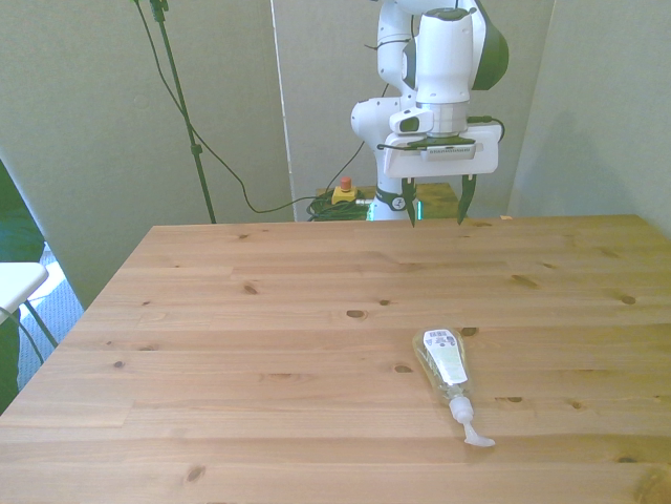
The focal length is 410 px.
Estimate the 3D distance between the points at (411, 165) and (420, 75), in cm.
14.4
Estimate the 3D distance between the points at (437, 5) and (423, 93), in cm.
27.1
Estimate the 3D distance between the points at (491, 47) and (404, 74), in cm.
14.6
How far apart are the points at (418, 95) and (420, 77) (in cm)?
2.9
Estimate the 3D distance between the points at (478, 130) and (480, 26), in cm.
19.6
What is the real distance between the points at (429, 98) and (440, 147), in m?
0.088
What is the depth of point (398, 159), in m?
0.708
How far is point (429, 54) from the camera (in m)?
0.621
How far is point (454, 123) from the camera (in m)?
0.656
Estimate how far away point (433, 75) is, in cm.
62.9
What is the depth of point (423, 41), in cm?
62.6
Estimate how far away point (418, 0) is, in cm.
80.1
